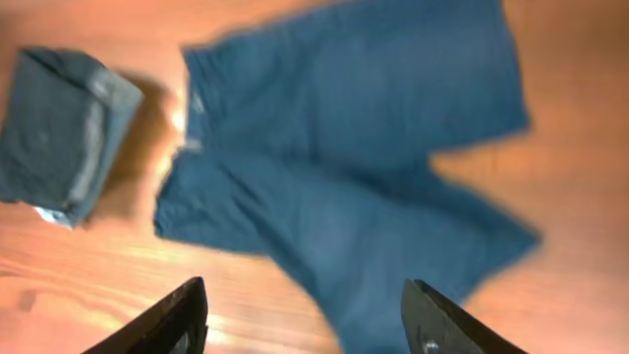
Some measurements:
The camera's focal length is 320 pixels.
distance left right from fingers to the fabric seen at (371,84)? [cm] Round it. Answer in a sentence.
The left/right displacement of the fabric seen at (371,84) relative to the tool tip is 8 centimetres to the right.
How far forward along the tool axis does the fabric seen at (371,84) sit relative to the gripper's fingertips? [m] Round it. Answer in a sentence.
Counting only the direction the gripper points, the fabric seen at (371,84) is ahead of the jaw tips by 0.40 metres.
